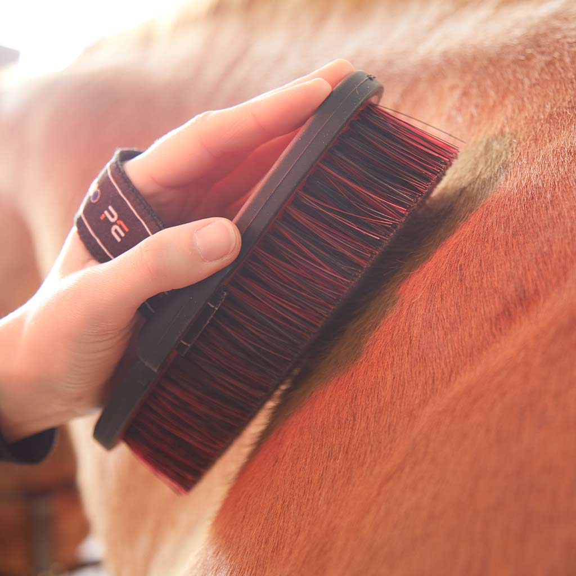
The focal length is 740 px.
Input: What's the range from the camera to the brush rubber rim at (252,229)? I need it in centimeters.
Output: 29.6
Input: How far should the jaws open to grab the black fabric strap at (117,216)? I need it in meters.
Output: 0.036
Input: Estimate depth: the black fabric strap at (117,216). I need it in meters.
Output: 0.333
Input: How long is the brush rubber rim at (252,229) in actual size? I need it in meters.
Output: 0.185
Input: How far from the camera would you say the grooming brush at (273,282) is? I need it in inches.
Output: 12.0
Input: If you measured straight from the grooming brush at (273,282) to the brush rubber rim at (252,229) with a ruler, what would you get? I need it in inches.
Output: 1.0
